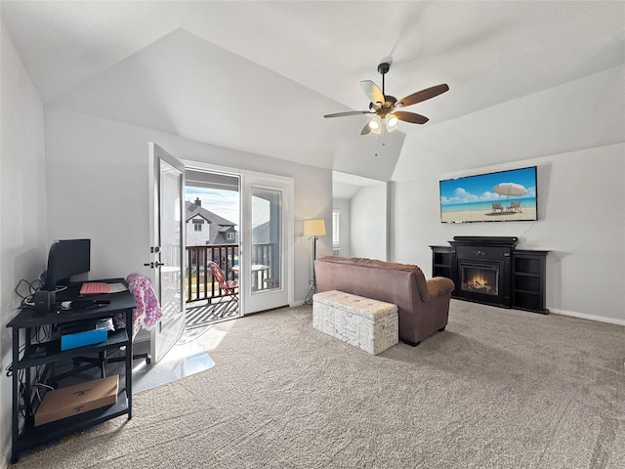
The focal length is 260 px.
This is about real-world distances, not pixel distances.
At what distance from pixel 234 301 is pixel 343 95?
3.85 meters

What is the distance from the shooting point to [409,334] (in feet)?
9.37

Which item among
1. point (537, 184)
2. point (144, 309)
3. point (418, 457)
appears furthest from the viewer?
point (537, 184)

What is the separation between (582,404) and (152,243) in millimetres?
3657

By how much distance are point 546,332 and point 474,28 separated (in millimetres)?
3544

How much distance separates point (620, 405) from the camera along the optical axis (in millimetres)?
1914

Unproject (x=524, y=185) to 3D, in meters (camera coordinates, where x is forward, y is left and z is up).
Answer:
(4.33, -3.53, 0.82)

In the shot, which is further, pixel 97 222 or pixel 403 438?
pixel 97 222

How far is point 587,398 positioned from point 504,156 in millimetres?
3773

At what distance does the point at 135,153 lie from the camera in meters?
2.95

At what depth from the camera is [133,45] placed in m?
2.15

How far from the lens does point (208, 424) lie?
1757 millimetres

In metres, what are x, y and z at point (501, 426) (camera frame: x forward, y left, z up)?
(1.71, -1.24, -1.25)

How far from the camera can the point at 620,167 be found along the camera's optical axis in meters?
3.58

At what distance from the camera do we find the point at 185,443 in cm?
160

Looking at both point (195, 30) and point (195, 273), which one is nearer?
point (195, 30)

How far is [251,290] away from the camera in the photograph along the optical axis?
4.00 metres

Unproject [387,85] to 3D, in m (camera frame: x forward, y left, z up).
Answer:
(3.19, -0.91, 1.82)

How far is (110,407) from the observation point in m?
1.79

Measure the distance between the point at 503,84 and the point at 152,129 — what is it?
4291mm

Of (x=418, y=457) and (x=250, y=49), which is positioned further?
(x=250, y=49)

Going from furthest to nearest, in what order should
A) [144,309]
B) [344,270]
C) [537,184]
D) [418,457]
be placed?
[537,184], [344,270], [144,309], [418,457]

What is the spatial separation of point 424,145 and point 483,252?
7.35 ft
